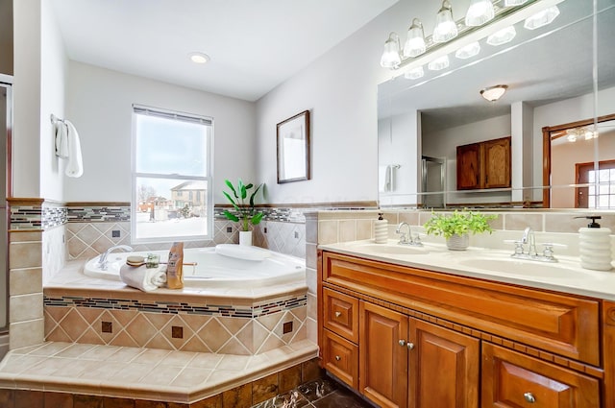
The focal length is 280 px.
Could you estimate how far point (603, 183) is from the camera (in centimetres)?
122

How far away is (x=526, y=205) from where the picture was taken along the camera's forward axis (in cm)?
143

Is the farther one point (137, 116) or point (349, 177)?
point (137, 116)

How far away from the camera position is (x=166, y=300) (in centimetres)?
174

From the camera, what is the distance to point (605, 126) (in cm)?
121

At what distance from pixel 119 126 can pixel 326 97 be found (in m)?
2.15

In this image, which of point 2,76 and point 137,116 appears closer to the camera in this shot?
point 2,76

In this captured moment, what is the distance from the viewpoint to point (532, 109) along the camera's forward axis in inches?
55.1

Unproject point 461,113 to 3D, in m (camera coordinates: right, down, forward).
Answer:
(0.92, -0.54, 1.68)

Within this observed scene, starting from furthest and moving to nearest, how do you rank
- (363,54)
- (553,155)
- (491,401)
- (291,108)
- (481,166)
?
(291,108), (363,54), (481,166), (553,155), (491,401)

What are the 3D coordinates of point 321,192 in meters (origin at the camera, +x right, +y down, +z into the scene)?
(0.13, -0.11, 2.65)

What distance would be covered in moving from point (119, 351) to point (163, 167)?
201cm

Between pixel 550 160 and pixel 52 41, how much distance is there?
327 centimetres

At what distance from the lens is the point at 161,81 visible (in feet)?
10.2

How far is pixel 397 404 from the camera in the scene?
127 cm

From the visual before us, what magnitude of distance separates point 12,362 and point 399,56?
9.70 feet

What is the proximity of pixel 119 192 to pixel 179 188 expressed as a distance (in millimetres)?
578

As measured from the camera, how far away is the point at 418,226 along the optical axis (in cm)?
188

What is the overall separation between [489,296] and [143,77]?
3.57 m

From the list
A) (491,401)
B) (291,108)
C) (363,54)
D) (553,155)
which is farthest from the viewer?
(291,108)

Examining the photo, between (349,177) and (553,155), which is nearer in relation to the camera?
(553,155)

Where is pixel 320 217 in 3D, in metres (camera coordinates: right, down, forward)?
(0.08, 0.08, 1.75)

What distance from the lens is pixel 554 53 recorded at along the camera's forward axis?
52.2 inches
